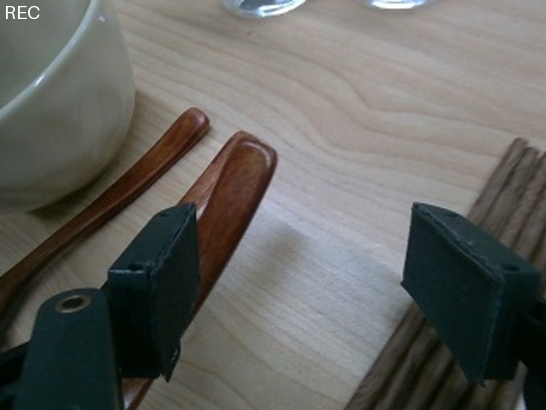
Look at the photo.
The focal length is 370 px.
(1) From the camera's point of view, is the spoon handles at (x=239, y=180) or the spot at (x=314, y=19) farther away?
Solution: The spot at (x=314, y=19)
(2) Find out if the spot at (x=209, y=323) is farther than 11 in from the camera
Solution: No
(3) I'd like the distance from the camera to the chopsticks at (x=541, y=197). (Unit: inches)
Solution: Approx. 5.0 in
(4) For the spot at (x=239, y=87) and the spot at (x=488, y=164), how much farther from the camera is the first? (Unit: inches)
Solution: Approx. 1.8 in
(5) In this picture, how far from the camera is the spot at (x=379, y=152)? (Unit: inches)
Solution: Approx. 6.0 in
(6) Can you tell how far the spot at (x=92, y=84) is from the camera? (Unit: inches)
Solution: Approx. 5.2 in
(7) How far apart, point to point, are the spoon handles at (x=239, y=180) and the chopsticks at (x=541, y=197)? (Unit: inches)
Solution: Approx. 4.1 in
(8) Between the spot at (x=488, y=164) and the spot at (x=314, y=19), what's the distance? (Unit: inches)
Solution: Approx. 4.6 in
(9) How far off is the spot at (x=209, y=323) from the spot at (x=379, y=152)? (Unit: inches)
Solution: Approx. 3.7 in
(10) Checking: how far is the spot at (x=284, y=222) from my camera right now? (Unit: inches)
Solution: Approx. 5.7 in
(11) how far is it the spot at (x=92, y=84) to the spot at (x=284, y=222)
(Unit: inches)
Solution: Approx. 3.4 in
